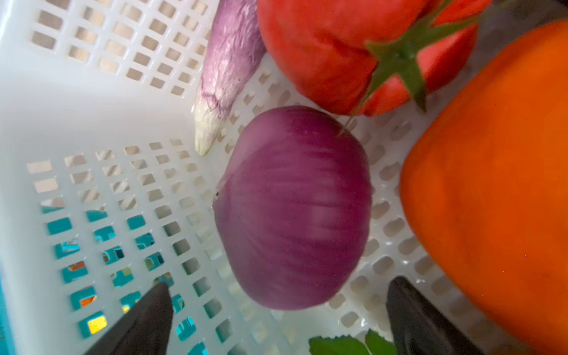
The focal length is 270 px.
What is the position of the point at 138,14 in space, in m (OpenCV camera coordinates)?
(-0.077, -0.081, 0.130)

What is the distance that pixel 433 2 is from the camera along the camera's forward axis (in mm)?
70

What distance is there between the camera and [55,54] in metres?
0.125

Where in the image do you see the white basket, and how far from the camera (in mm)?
(32, 79), 126 mm

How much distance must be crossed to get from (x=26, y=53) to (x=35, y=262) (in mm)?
91

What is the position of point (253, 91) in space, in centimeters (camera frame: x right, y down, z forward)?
(-2.0, -5.2, 16.5)

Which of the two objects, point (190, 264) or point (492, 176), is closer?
point (492, 176)

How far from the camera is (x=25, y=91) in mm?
126

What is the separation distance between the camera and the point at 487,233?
0.066 meters

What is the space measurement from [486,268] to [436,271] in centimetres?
6.3

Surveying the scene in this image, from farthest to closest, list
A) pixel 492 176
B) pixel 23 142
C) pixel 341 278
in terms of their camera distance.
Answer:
pixel 23 142 → pixel 341 278 → pixel 492 176

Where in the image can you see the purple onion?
(292, 208)

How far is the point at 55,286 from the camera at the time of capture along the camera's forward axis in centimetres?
10.6

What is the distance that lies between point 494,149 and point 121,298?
13.9 centimetres

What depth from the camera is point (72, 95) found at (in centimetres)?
13.9

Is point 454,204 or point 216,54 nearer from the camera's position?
point 454,204

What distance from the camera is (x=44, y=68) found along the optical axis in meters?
0.127

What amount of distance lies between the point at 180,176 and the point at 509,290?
0.154 meters

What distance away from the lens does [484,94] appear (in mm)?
67
